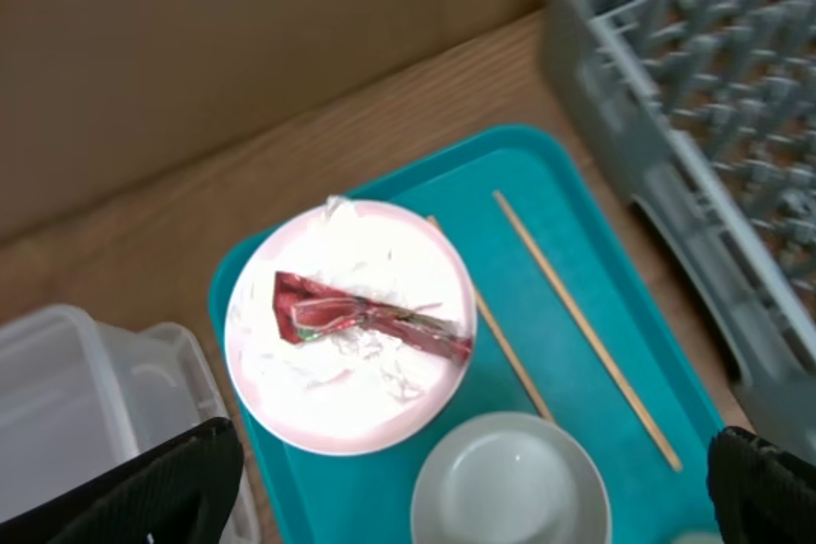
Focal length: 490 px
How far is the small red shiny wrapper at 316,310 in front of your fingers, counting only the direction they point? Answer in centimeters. Approx. 20.7 centimetres
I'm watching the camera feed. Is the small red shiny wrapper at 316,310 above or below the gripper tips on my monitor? Above
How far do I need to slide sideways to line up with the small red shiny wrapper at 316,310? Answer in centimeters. 10.5 centimetres left
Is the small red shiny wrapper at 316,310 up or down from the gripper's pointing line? Down
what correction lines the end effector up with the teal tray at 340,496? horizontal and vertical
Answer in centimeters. 9.7 centimetres left, 22.3 centimetres down
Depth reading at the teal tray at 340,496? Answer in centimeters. Approx. 34.8 centimetres
